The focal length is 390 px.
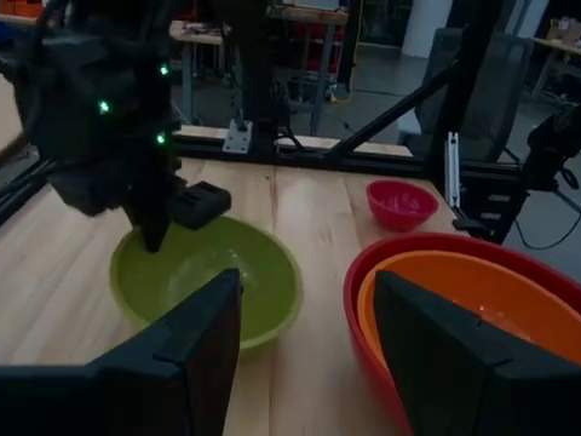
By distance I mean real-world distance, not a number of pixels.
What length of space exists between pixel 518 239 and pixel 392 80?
2.739 m

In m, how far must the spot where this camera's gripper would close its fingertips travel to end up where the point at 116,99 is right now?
0.234

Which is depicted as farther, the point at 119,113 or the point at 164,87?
the point at 164,87

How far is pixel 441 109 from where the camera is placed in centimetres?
78.0

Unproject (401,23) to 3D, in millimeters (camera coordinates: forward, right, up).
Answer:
(5093, 1429, 2511)

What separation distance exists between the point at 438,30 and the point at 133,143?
1857 millimetres

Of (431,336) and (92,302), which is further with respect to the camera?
(92,302)

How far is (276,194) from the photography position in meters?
0.713

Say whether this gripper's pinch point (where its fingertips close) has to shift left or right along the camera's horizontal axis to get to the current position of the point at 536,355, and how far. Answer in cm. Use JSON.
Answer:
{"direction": "right", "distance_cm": 3.2}

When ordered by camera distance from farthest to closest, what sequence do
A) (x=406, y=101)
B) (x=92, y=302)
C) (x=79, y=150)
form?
(x=406, y=101), (x=92, y=302), (x=79, y=150)

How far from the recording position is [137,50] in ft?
0.931

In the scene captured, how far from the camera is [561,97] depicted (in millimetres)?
4683

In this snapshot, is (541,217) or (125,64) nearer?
(125,64)

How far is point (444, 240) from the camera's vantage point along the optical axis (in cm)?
44.0

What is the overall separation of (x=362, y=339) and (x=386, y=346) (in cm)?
21.5

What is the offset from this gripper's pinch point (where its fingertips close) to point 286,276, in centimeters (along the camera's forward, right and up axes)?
(29.3, -1.2, -4.0)

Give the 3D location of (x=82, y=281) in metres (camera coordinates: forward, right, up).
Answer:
(0.474, -0.256, -0.078)

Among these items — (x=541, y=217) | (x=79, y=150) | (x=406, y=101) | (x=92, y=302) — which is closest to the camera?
(x=79, y=150)

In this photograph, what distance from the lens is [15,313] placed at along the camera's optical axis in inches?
16.57

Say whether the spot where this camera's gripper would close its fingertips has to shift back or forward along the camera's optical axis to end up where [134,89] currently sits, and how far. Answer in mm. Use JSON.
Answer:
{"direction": "forward", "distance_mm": 184}

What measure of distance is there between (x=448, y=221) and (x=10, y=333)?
659 mm

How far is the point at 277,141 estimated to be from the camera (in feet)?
2.761

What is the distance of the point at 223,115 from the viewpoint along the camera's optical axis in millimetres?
3356

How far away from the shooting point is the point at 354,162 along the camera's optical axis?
0.831 meters

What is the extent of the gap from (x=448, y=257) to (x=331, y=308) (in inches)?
5.93

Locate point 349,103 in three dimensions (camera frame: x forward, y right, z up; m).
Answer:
(3.904, 0.579, 1.132)

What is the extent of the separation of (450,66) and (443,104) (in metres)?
0.076
